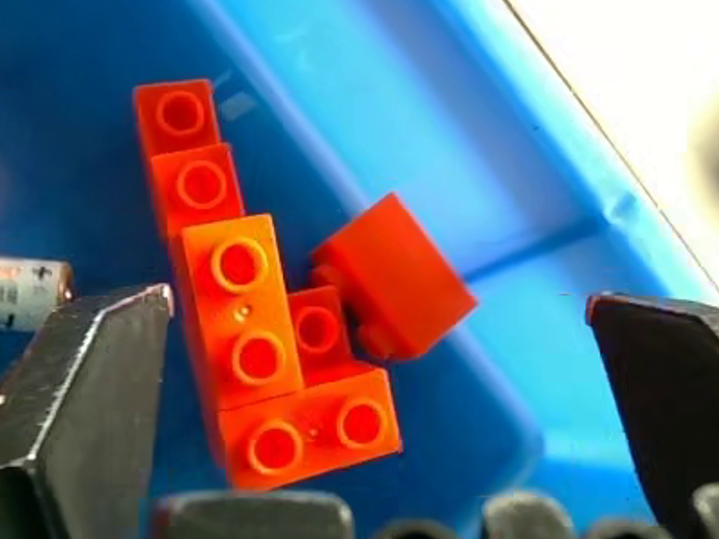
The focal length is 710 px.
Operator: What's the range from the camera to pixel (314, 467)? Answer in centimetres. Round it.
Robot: 12 cm.
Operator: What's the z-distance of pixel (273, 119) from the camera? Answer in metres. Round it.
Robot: 0.15 m.
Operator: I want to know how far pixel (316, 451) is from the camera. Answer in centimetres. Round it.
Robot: 12 cm.
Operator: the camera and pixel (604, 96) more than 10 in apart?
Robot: No.
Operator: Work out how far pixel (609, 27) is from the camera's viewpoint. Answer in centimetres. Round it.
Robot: 20 cm.
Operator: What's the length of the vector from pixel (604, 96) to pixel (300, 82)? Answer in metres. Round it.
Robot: 0.09 m.
